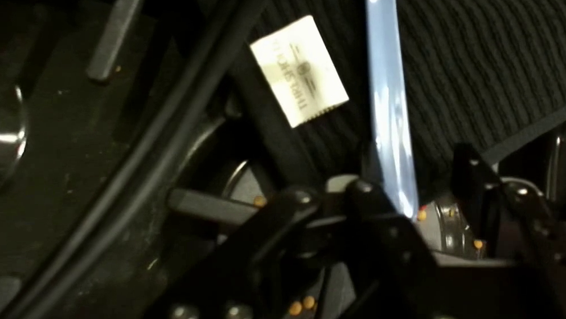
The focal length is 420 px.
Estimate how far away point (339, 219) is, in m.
0.114
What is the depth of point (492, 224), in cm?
14.4
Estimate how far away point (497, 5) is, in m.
0.203
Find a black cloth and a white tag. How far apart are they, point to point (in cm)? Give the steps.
Black cloth: at (548, 4), depth ~ 20.7 cm
White tag: at (290, 51), depth ~ 17.9 cm
Offset in the image plane ~ 12.7 cm
Depth offset = 20.7 - 17.9 = 2.8 cm
Straight-line distance = sqrt(offset in the image plane**2 + depth offset**2) = sqrt(12.7**2 + 2.8**2) = 13.0 cm
